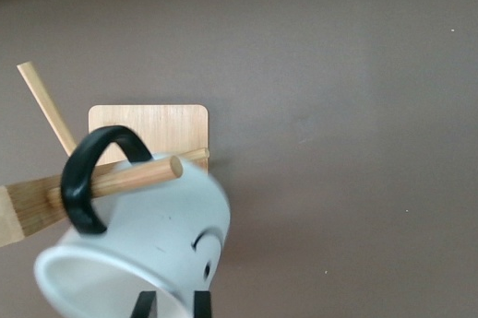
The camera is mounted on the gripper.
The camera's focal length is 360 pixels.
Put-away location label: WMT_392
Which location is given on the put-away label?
WMT_392
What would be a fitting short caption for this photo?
Mug hanging on a wooden rack
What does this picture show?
A white mug with a black handle hangs from a peg of a wooden rack above a plain brownish-grey surface.
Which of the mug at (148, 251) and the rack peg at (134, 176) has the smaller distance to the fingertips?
mug
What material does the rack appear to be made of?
Light-coloured wood
